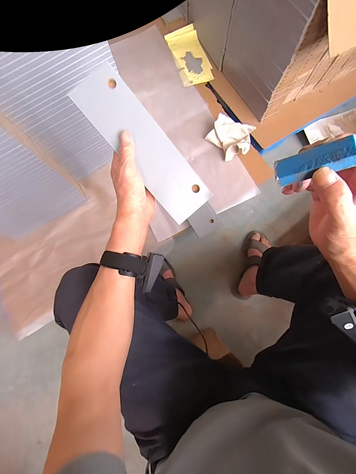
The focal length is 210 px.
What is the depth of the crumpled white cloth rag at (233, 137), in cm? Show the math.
Edges: (208, 132), (249, 149)
Actual span ≈ 15.5 cm
Apparent span = √((249 − 208)² + (149 − 132)²) = 44 px
Distance from the camera = focal length × actual span ÷ apparent span = 210 × 15.5 ÷ 44 = 74.0 cm
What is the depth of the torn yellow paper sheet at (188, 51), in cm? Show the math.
Edges: (177, 29), (201, 83)
Actual span ≈ 23.2 cm
Apparent span = √((201 − 177)² + (83 − 29)²) = 59 px
Distance from the camera = focal length × actual span ÷ apparent span = 210 × 23.2 ÷ 59 = 82.6 cm
